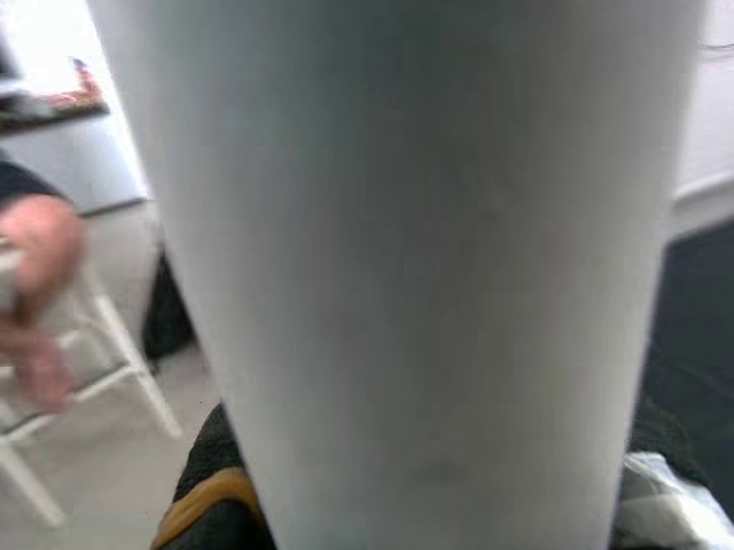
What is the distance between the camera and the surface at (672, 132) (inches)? about 2.1 in
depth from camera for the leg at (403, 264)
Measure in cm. about 4.7 cm
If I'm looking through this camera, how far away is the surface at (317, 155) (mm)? about 44 mm
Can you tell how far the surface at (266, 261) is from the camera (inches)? about 2.0 in
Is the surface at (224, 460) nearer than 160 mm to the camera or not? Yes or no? yes
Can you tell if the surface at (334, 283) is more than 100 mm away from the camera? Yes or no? no
